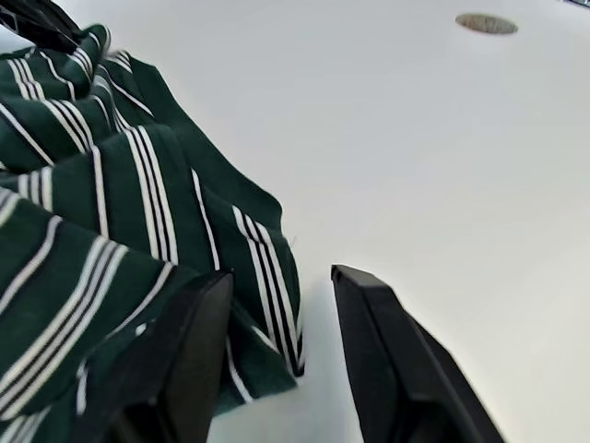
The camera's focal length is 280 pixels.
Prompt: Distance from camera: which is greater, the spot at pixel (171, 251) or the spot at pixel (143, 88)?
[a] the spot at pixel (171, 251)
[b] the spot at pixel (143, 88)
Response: b

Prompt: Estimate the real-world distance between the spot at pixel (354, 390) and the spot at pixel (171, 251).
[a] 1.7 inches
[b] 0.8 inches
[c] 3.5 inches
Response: c

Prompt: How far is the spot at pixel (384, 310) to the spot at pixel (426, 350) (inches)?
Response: 0.5 inches

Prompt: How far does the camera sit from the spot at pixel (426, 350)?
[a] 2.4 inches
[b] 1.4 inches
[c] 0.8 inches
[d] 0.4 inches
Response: a

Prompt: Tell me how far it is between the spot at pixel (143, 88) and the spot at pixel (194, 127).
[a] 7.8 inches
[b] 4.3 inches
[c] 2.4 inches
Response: c

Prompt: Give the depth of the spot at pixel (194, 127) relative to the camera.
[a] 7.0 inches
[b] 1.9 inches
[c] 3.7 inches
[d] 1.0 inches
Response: a

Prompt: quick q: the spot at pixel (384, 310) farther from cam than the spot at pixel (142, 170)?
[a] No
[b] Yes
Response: a

